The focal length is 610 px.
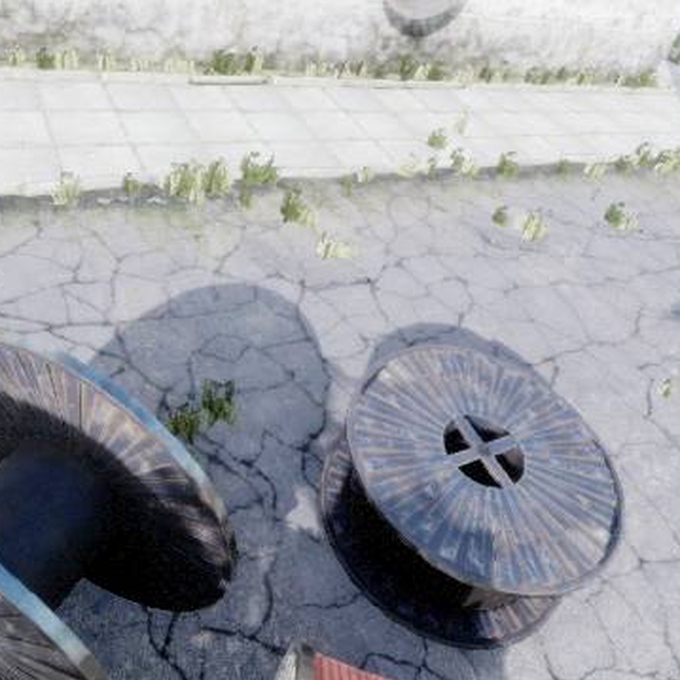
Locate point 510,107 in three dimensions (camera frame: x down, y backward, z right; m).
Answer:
(-5.00, -12.74, 3.60)

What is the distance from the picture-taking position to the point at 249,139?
897 centimetres

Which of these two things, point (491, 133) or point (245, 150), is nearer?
point (245, 150)

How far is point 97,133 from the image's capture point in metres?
8.05

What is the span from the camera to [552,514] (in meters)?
4.38

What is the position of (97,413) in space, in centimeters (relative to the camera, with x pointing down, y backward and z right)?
(34, -284, -115)

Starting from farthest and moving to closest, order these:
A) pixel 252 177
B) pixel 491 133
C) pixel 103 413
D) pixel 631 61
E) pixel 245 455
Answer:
pixel 631 61
pixel 491 133
pixel 252 177
pixel 245 455
pixel 103 413

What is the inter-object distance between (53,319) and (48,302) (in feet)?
0.81

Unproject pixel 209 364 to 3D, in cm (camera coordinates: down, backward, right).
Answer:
(21, -568, -124)

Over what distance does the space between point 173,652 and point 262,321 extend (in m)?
3.17

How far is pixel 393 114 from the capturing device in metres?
11.0

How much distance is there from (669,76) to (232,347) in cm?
1785

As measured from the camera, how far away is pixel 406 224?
328 inches

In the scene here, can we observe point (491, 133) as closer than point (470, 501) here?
No

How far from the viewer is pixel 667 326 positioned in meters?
8.10

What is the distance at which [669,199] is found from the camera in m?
11.1

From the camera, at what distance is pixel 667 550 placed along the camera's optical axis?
5565 mm

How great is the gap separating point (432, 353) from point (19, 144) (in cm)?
596

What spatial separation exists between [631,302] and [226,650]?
22.2ft

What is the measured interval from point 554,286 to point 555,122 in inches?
247

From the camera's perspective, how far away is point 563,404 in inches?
204

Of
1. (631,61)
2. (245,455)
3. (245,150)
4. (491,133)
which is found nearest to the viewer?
(245,455)

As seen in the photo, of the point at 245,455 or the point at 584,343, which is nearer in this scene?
the point at 245,455
